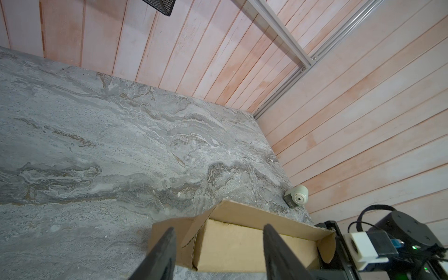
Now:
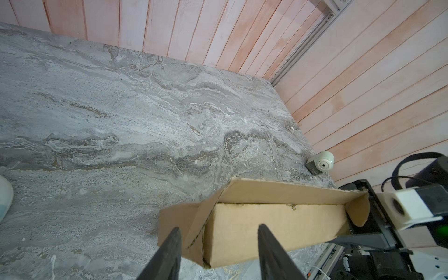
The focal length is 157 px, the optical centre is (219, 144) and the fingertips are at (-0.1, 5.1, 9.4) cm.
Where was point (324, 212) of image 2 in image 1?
[297, 245]
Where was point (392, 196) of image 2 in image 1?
[349, 236]
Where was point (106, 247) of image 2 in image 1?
out of view
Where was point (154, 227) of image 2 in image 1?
[129, 268]
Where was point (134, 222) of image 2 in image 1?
[108, 263]
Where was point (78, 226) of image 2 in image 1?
[43, 270]
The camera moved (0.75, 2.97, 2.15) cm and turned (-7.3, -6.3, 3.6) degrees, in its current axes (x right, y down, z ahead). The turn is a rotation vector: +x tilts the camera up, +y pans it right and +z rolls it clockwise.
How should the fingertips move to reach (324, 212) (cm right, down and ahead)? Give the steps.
In image 1: (297, 245)
Lens distortion: small, but non-square pixels can throw off triangulation
Depth ≈ 23.3 cm
Right of the camera ≈ 15.6 cm
Down from the camera ≈ 9.5 cm
Offset = (right, down, depth) − fingertips = (15.6, 9.5, 23.3) − (-0.1, 5.1, 9.4) = (15.7, 4.4, 13.9) cm
Would closing now pinch that exact spot? no
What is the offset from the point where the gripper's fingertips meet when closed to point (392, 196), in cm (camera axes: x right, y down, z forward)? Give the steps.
In image 1: (349, 236)
Lens distortion: small, but non-square pixels can throw off triangulation
Depth ≈ 21.4 cm
Right of the camera ≈ 23.6 cm
Down from the camera ≈ 6.6 cm
Offset = (right, down, depth) − fingertips = (23.6, 6.6, 21.4) − (-0.1, 5.1, 9.4) = (23.7, 1.5, 12.0) cm
Would closing now pinch that exact spot? no
